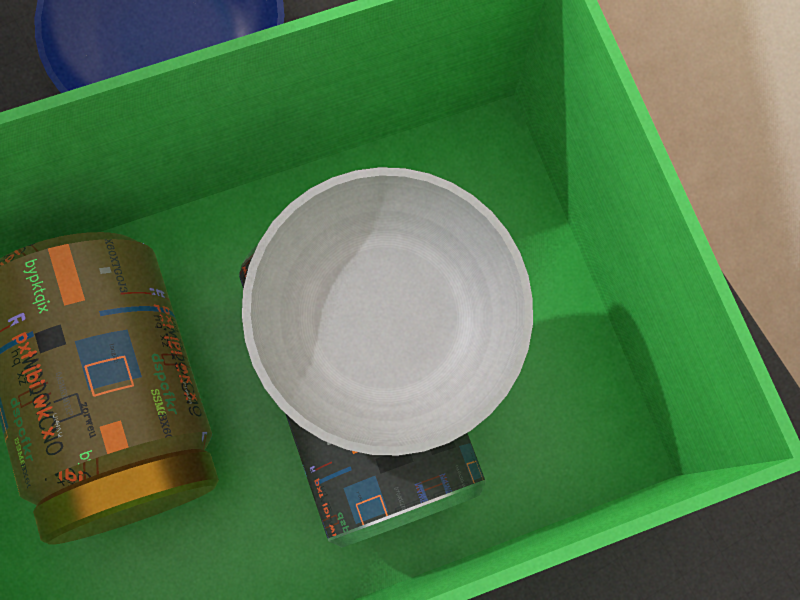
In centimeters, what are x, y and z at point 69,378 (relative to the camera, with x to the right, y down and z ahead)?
(-11.9, 2.8, 33.2)

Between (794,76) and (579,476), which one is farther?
(794,76)

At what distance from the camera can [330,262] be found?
0.344 metres

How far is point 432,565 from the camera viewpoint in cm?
39.1

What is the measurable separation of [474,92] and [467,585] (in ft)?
0.765

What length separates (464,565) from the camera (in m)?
0.350

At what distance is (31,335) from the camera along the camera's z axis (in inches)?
13.23

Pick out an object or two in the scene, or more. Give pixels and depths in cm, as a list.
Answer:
- bowl (387, 311): 34.3 cm

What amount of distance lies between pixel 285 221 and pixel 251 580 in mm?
161

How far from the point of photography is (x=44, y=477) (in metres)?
0.328

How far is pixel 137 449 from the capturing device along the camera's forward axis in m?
0.331

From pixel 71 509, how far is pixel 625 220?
232 mm

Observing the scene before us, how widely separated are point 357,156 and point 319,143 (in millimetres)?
24

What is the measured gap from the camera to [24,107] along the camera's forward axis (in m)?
0.310

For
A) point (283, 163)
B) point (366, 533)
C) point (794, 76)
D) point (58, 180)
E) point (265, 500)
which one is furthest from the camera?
point (794, 76)

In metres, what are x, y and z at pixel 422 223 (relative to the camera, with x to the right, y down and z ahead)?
(0.008, -0.028, 0.343)

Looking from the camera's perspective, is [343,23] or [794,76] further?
[794,76]

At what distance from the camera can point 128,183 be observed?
38.5 cm
